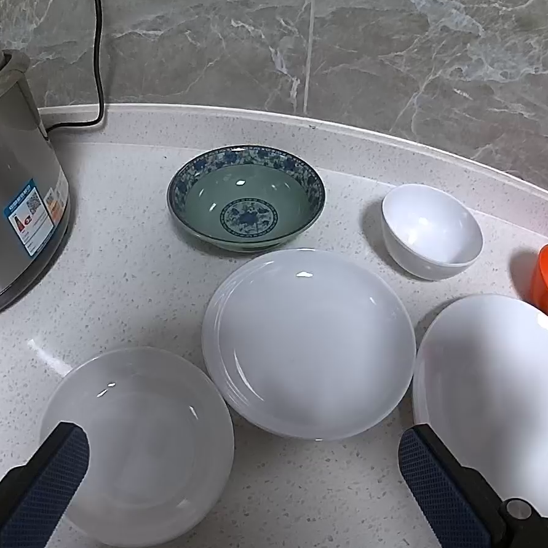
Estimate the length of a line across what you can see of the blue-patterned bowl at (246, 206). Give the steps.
Real size ≈ 17.4 cm
Edge pixels: (167, 198), (324, 198)
Apparent size = 324 − 167 = 157 px
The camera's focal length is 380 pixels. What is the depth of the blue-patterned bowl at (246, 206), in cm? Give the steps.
Distance from the camera = focal length × real size ÷ apparent size = 380 × 17.4 ÷ 157 = 42.1 cm
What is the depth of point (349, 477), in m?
0.30
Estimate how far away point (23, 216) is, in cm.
32.2
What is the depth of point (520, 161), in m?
0.41
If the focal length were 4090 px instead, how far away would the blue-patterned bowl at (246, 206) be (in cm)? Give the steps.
Distance from the camera = focal length × real size ÷ apparent size = 4090 × 17.4 ÷ 157 = 453.3 cm
